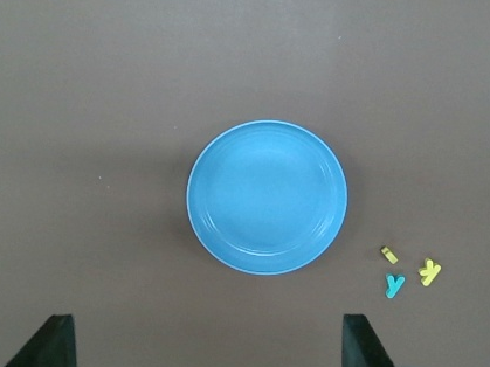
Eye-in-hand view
(1) What's the actual width across the blue plate at [267, 184] in centimetres? Number only.
Solution: 19.6
(2) What is the distance between the camera and the blue plate at [267, 184] in centimetres? Number only.
Solution: 57.6
